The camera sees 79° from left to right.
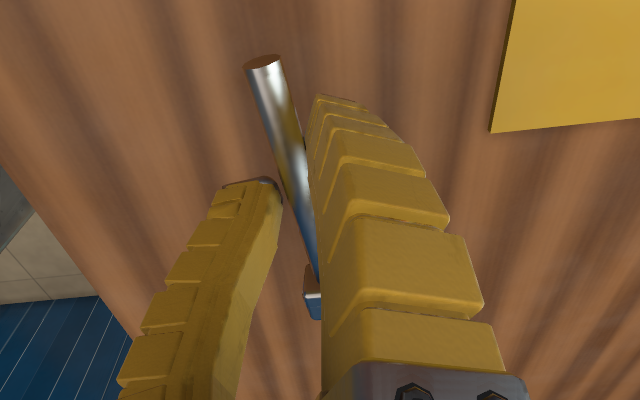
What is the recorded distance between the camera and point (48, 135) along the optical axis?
19.2cm

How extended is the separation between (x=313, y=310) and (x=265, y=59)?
0.107m

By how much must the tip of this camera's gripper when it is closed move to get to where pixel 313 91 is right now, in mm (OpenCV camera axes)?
(-1, -46, 41)

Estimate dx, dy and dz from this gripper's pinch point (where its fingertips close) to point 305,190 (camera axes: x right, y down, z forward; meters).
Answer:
(-0.003, 0.002, -0.006)

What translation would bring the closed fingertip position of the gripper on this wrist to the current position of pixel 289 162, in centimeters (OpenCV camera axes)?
(-0.8, -0.7, -1.3)

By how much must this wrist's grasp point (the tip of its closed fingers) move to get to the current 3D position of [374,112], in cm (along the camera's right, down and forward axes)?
(2.9, -3.8, 4.9)

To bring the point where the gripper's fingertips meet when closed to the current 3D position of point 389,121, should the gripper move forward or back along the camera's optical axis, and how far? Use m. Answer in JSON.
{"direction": "forward", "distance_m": 0.052}

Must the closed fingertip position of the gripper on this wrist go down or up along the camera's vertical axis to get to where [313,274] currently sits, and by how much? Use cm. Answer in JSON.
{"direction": "down", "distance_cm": 3.9}

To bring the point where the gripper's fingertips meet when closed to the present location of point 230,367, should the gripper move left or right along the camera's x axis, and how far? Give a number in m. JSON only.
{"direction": "left", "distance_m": 0.020}

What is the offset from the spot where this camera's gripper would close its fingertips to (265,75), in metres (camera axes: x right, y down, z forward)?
(-0.013, -0.030, -0.031)

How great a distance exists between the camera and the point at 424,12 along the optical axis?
16.2 cm

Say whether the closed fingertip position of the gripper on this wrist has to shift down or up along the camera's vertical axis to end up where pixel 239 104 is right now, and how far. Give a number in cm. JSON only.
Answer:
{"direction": "up", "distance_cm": 4.0}

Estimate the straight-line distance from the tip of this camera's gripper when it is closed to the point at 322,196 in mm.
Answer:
63

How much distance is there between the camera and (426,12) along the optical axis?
0.531 feet

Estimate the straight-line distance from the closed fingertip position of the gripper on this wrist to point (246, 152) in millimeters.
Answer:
73

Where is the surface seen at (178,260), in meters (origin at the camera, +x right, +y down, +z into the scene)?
(-0.042, 0.018, 0.116)

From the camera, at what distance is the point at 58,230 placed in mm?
232

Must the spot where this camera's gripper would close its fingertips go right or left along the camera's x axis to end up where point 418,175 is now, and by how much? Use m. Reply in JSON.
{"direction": "right", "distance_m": 0.021}
